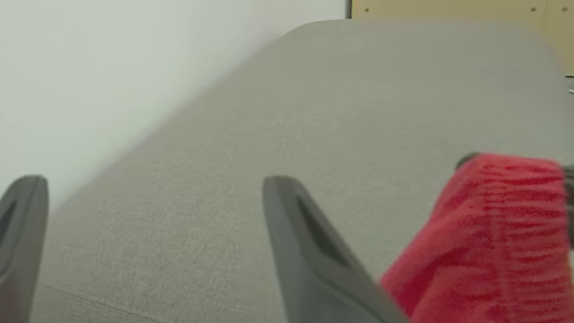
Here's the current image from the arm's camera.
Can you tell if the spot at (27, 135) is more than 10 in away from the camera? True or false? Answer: true
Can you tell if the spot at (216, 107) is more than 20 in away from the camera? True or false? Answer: true
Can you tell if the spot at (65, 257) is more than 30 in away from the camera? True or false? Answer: false
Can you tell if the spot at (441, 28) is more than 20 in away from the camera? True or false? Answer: true
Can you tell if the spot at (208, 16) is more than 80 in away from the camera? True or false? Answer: false
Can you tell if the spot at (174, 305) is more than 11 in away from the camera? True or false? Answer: true
